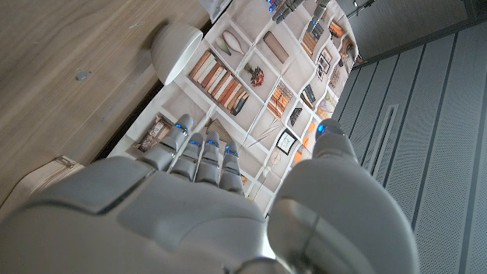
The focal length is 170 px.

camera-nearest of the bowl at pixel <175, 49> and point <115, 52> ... point <115, 52>
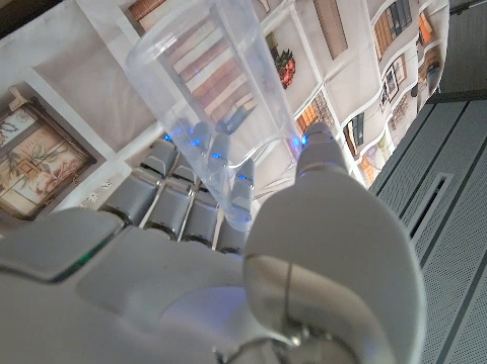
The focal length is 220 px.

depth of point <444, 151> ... 161.8 centimetres
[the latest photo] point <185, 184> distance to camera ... 12.7 centimetres
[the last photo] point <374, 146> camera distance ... 82.0 centimetres
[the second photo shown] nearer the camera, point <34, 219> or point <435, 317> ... point <34, 219>
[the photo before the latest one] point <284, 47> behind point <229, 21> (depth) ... 13.0 centimetres
